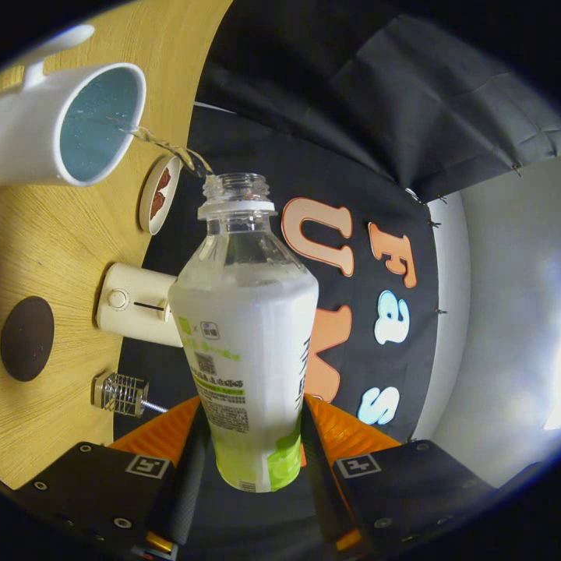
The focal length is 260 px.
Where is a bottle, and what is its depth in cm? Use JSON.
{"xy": [244, 291], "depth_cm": 7.8}
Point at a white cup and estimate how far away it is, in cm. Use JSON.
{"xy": [71, 141], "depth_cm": 8.2}
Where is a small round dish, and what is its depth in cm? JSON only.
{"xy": [153, 195], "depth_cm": 36.1}
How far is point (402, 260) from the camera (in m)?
1.02
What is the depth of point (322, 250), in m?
0.82
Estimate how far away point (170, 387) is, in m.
0.56
